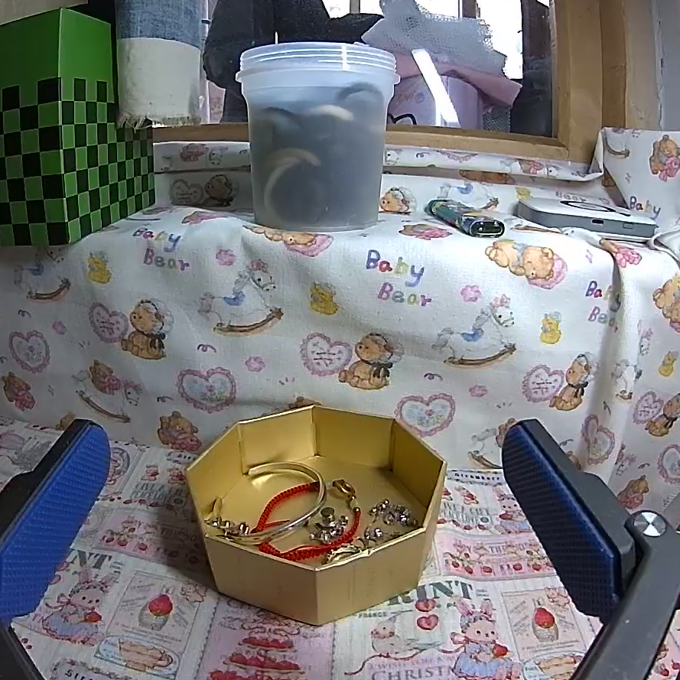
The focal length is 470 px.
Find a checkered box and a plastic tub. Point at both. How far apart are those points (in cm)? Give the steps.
Checkered box: at (4, 144), depth ≈ 21.9 cm
Plastic tub: at (318, 100), depth ≈ 24.0 cm
Difference in the image plane ≈ 18.0 cm
Depth difference = 24.0 - 21.9 = 2.1 cm
Straight-line distance = √(difference in the image plane² + depth difference²) = √(18.0² + 2.1²) = 18.1 cm
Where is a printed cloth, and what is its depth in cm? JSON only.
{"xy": [161, 666], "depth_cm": 13.7}
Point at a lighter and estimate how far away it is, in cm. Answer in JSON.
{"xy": [471, 221], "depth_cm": 26.0}
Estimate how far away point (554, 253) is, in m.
0.238
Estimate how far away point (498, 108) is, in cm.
43.2
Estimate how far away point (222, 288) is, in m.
0.259
